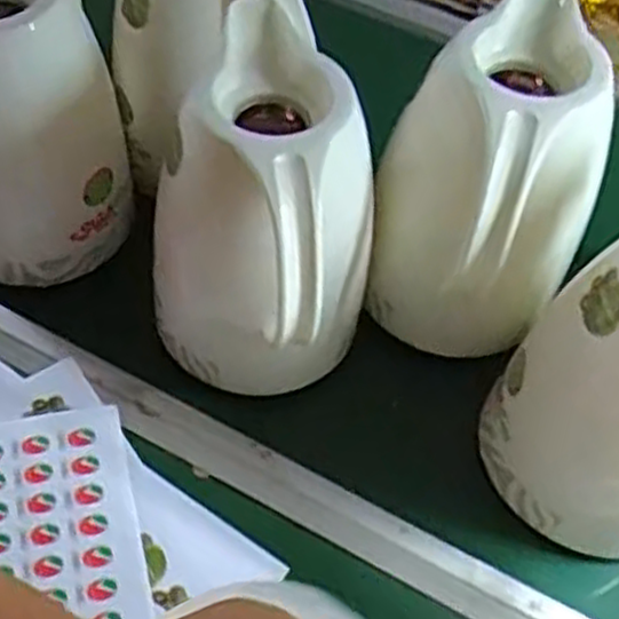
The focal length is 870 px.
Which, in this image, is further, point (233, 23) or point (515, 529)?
point (515, 529)

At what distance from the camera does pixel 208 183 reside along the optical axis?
0.55 metres

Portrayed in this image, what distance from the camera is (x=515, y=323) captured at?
64.8cm

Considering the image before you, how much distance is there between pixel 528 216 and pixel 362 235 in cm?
10.4

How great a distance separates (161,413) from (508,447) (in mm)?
248

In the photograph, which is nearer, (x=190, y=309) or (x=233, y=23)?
(x=233, y=23)

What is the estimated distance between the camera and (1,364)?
0.65 metres

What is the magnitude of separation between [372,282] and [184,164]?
0.621 feet

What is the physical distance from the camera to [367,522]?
0.61 meters

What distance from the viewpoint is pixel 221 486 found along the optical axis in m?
0.62

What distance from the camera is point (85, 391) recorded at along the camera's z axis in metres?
0.64

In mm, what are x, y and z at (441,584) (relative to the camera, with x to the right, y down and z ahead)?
(88, 186, 597)

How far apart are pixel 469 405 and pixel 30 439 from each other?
32.9cm

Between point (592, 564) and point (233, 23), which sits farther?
point (592, 564)

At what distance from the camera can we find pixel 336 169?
51.5 cm

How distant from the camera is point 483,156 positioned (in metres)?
0.55

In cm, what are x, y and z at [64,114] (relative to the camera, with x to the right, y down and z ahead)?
(-17.7, -14.1, 61.5)

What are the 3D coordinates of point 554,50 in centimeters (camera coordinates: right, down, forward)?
(16.3, -17.4, 60.7)

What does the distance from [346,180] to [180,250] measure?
0.14m

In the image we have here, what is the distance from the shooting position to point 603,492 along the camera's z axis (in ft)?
1.85

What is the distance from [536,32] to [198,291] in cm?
28.8
